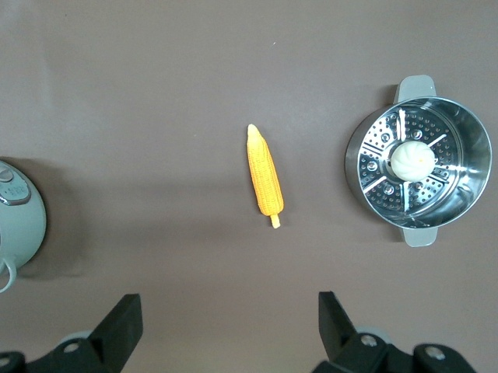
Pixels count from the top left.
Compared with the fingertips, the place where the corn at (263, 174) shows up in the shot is higher.
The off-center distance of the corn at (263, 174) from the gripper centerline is 4 cm to the right.
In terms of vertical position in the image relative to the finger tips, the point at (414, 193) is further up.
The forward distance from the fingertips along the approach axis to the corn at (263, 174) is 42 cm.
